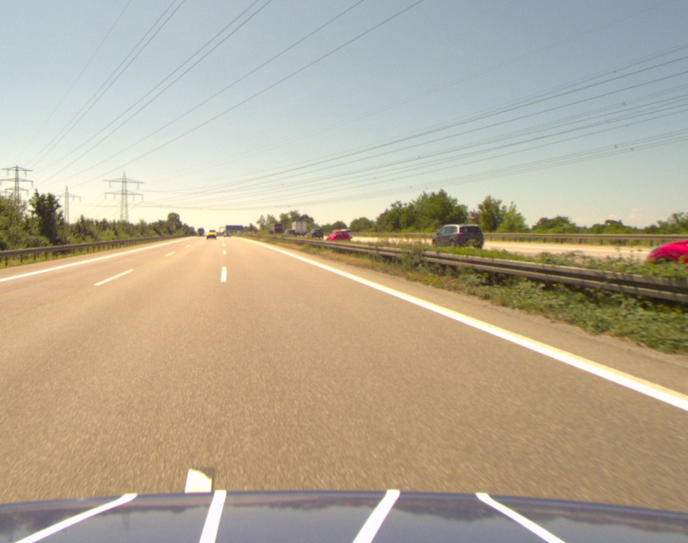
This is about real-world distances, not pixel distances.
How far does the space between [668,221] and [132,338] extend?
39426 millimetres

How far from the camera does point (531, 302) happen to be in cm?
1111

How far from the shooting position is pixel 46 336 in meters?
7.53

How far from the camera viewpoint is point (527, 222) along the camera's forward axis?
55525 mm

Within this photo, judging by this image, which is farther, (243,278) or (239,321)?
(243,278)

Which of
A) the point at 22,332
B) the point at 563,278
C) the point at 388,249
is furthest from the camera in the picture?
the point at 388,249

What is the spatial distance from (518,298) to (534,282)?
0.54m

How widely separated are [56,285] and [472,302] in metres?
11.9

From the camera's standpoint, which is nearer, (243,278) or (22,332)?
(22,332)

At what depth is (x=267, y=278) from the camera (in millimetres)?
16461

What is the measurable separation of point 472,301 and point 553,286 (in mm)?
1648

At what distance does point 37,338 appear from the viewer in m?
7.39

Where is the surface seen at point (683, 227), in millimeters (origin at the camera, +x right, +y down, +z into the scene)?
(19899, -2967, 37462)

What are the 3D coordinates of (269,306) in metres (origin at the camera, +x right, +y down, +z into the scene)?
(-1.67, 0.73, 10.72)

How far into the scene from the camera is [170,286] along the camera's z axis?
14.3 m

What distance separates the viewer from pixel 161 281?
15687mm

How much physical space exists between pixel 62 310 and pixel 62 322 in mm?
1571

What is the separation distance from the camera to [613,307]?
9270 millimetres

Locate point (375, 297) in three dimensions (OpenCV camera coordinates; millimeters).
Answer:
(518, 570, 12094)

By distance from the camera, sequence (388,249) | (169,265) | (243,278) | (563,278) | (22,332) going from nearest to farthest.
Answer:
(22,332) < (563,278) < (243,278) < (388,249) < (169,265)

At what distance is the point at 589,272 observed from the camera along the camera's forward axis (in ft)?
32.6

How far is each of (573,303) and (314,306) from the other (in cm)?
462

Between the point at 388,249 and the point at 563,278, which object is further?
the point at 388,249
